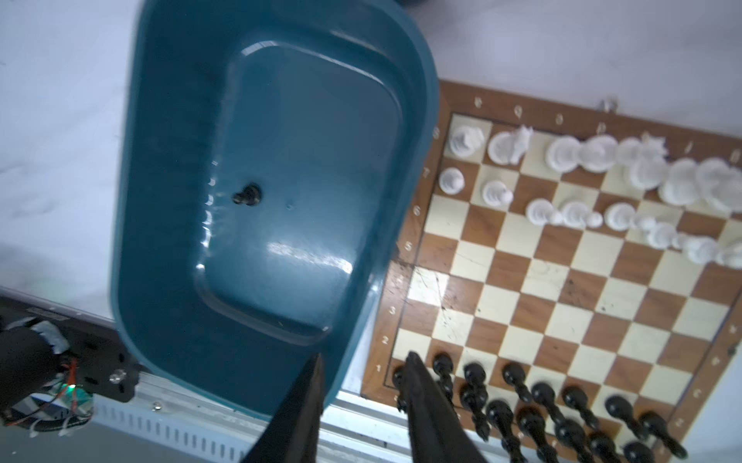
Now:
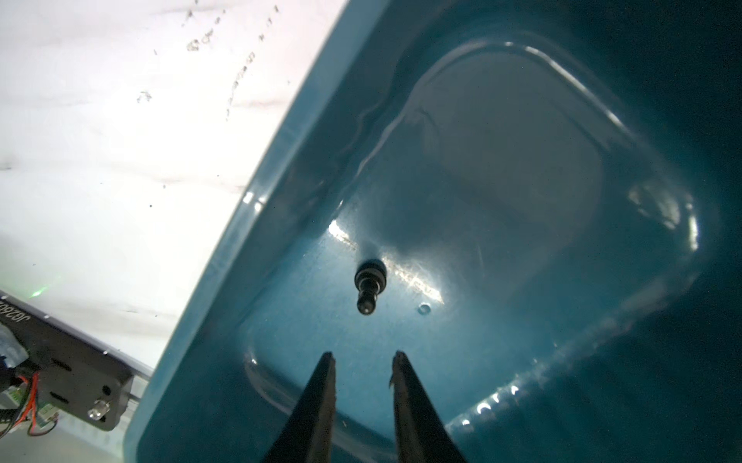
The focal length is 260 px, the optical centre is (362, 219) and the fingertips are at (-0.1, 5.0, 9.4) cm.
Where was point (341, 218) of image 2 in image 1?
[220, 164]
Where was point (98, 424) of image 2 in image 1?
[119, 395]
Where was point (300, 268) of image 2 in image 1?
[210, 206]
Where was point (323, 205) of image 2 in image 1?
[205, 158]
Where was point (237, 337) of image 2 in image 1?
[189, 268]
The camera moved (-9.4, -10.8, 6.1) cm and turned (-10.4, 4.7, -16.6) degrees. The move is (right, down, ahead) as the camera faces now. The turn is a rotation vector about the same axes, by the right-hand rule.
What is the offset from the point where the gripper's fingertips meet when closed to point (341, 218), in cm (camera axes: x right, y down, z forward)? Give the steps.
Same point in image 1: (220, 164)
Lens distortion: small
Corrected for the turn = (220, 164) rotated by (10.4, -4.7, 16.6) degrees = (211, 61)
Shift in y = 61 - 218 = -157 px
Pixels from centre = 61 - 219 = -158 px
Depth = (focal length · move down - pixels from centre · move ahead) / shift = (260 · (-10.8) - (-158) · 6.1) / (-157) = (-2808 - (-963.8)) / (-157) = -1844.2 / (-157) = 11.7 cm
Right of the camera = (x - centre x) · depth / focal length = (341 - 362) · 11.7 / 260 = -0.9 cm
Down from the camera = (y - centre y) · depth / focal length = (218 - 219) · 11.7 / 260 = 0.0 cm
From the fingertips = (right, down, depth) - fingertips = (-0.9, 0.0, 11.7) - (-0.1, 5.0, 9.4) = (-0.8, -5.0, 2.3) cm
Would closing now pinch that exact spot? no
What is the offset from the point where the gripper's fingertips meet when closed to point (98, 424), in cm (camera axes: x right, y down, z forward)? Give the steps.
Same point in image 1: (119, 395)
Lens distortion: small
Corrected for the turn = (119, 395) rotated by (10.4, -4.7, 16.6) degrees = (63, 269)
Shift in y = 269 - 424 = -155 px
Pixels from centre = 269 - 219 = 50 px
Depth = (focal length · move down - pixels from centre · move ahead) / shift = (260 · (-10.8) - 50 · 6.1) / (-155) = (-2808 - 305) / (-155) = -3113 / (-155) = 20.1 cm
Right of the camera ≈ -20.4 cm
Down from the camera ≈ 14.9 cm
From the fingertips = (right, down, depth) - fingertips = (-20.4, 14.9, 20.1) - (-0.1, 5.0, 9.4) = (-20.3, 9.9, 10.7) cm
Would closing now pinch that exact spot? no
